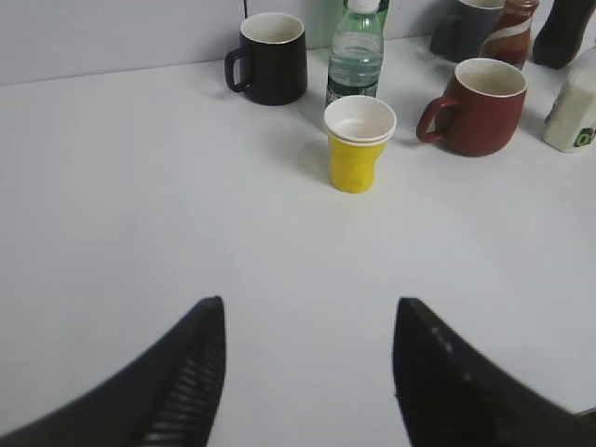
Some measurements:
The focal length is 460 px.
Operator: For alignment with the yellow cup located at 355,118, is a rightward move of the end effector required? (yes/no)
Robot: yes
Operator: Distance from the jaw tips to the yellow cup located at 355,118 along the approach axis? Roughly is fine.
Robot: Close to 39 centimetres.
